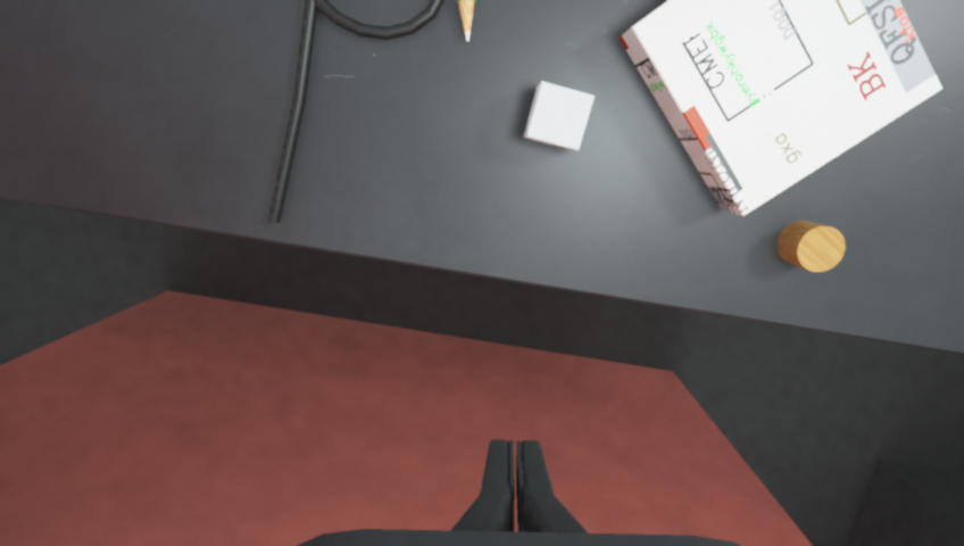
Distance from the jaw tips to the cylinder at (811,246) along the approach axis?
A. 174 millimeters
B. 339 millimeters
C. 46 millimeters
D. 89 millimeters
A
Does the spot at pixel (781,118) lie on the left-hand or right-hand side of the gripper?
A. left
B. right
B
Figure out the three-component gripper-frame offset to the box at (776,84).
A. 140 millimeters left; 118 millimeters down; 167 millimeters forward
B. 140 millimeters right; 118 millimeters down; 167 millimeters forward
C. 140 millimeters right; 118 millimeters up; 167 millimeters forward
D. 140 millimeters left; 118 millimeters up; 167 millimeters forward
C
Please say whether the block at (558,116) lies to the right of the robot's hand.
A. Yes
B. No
A
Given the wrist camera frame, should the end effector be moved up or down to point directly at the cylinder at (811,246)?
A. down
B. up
B
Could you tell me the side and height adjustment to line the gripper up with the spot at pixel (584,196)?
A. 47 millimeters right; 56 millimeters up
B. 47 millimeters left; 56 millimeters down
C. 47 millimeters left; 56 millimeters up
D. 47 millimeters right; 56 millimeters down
A
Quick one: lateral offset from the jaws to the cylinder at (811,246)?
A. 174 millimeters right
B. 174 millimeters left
A
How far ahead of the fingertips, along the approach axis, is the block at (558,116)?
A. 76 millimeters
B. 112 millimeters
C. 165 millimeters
C
